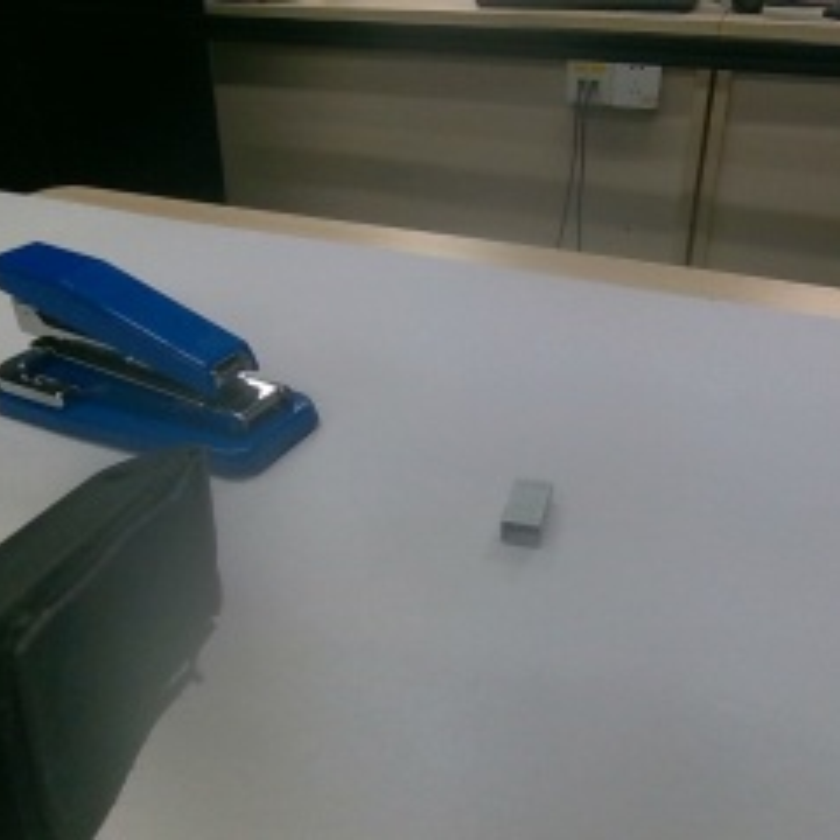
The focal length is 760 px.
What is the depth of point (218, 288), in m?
0.42
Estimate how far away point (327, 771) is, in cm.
17.5
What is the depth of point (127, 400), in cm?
28.9
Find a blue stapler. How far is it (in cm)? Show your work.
Location: (134, 376)
Opposite edges: (121, 447), (167, 300)
Size in the image = sqrt((167 - 121)^2 + (447 - 300)^2) = 154 px
Real size: about 5.7 cm
Depth = focal length * real size / size in the image = 760 * 5.7 / 154 = 28.1 cm
